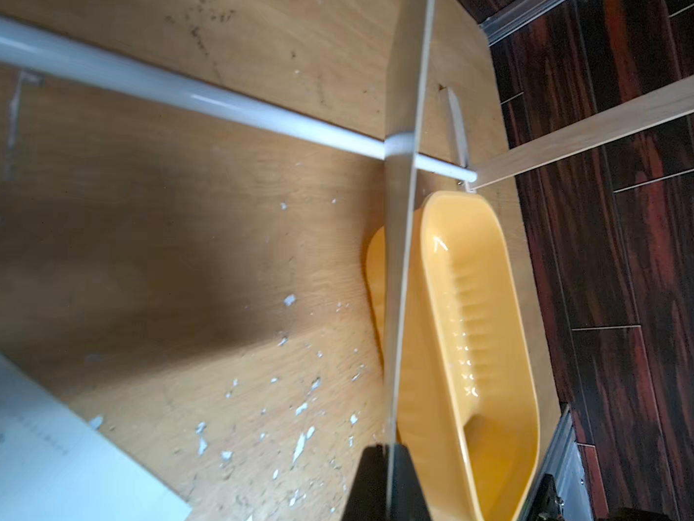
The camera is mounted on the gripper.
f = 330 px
the spot at pixel (242, 248)/the spot at pixel (479, 219) farther from lens - The spot at pixel (479, 219)
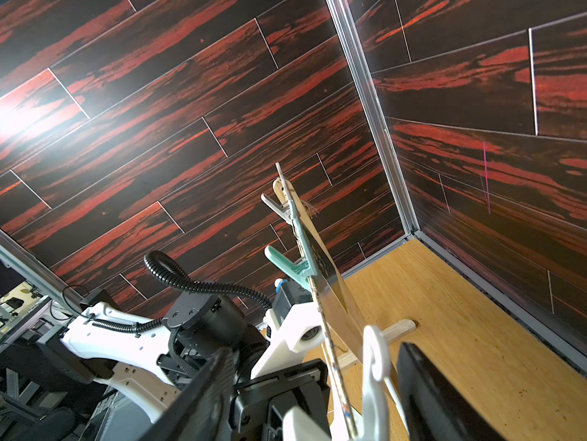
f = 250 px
the spot at pixel (178, 178)/the spot at pixel (378, 78) farther from lens - The spot at pixel (178, 178)
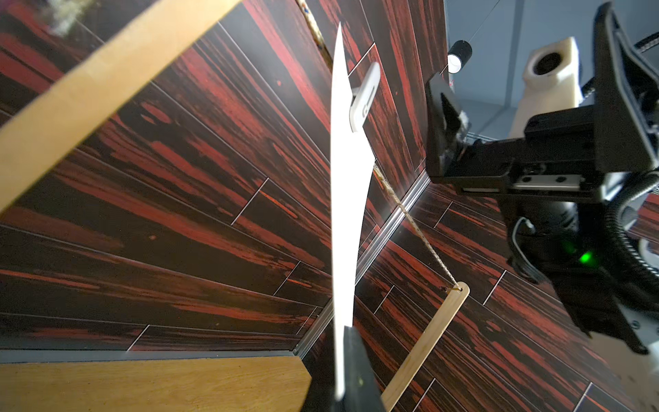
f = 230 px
the spot at pixel (251, 323)/the spot at pixel (568, 231) farther from lens - The spot at pixel (251, 323)
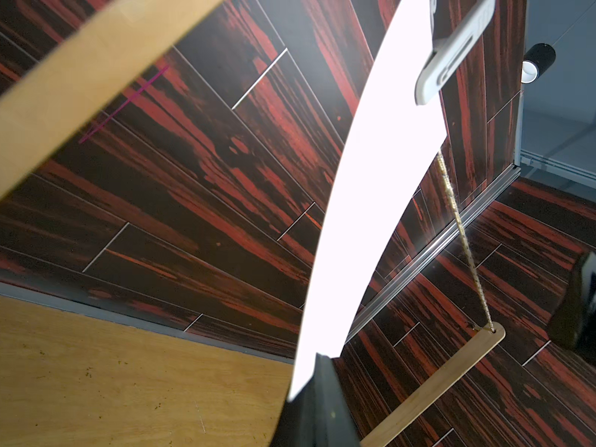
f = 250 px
the spot at pixel (98, 214)/the spot at pixel (183, 224) farther from lens - The spot at pixel (183, 224)
